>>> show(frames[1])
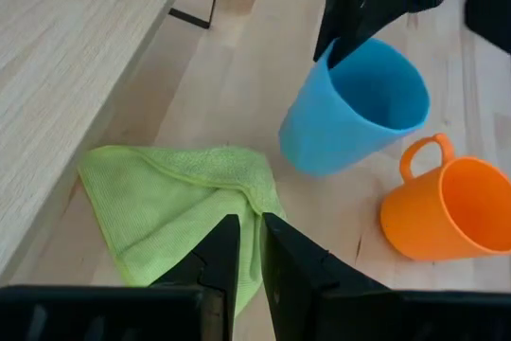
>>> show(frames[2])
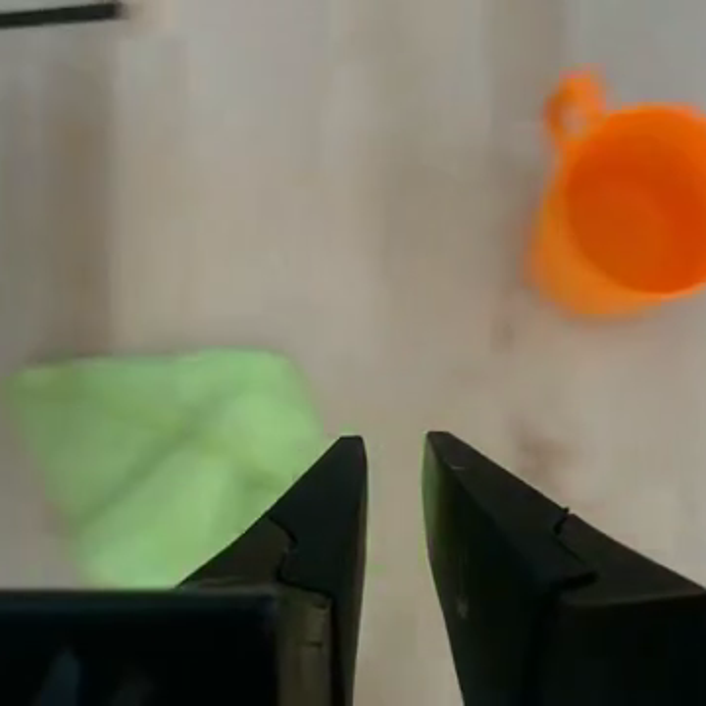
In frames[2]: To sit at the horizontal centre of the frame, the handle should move left.
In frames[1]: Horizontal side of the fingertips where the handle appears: right
